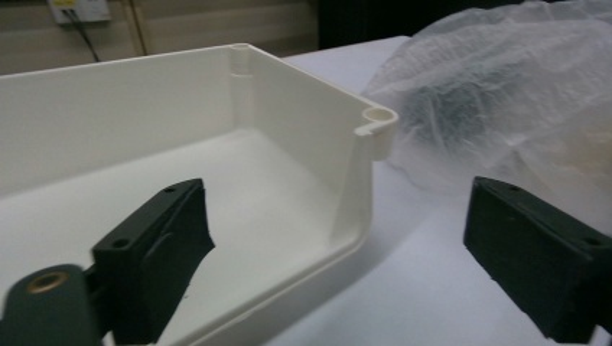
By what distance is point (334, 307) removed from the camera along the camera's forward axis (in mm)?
170

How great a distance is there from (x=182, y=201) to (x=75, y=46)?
1412mm

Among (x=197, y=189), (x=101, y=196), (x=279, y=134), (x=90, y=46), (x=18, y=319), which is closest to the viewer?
(x=18, y=319)

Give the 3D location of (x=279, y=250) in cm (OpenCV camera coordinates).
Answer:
(-1.7, 4.8, 19.7)

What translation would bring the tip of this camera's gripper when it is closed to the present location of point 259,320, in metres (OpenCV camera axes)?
(-0.034, 0.069, 0.049)

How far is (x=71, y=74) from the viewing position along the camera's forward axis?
0.227 metres

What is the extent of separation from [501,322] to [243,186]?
0.187m

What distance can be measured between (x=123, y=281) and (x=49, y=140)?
9.39 inches

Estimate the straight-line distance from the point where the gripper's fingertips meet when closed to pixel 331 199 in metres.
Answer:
0.120

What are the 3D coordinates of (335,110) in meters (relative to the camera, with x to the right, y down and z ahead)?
(0.020, -0.042, 0.209)

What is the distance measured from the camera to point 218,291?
0.569 ft

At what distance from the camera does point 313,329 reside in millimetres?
160

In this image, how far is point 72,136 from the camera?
24.3cm

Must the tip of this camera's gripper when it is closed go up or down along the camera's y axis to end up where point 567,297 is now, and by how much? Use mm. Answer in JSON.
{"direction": "down", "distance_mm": 18}

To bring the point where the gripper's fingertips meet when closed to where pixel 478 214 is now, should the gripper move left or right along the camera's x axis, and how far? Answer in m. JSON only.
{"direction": "right", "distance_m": 0.040}

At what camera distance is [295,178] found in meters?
0.255

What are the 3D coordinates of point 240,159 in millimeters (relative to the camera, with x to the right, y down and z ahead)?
(-58, -12, 276)

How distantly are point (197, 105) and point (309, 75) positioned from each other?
4.83 inches

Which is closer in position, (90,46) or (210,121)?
(210,121)

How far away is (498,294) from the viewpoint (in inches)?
7.02

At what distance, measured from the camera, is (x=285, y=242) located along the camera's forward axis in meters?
0.202

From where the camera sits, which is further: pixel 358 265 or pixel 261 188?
pixel 261 188

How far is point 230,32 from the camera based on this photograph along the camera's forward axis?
1591 mm

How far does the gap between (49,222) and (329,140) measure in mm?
200

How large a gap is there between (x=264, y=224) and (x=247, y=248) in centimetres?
2.3

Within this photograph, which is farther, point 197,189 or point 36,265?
point 36,265

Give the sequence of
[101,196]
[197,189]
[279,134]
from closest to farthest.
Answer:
[197,189] < [101,196] < [279,134]
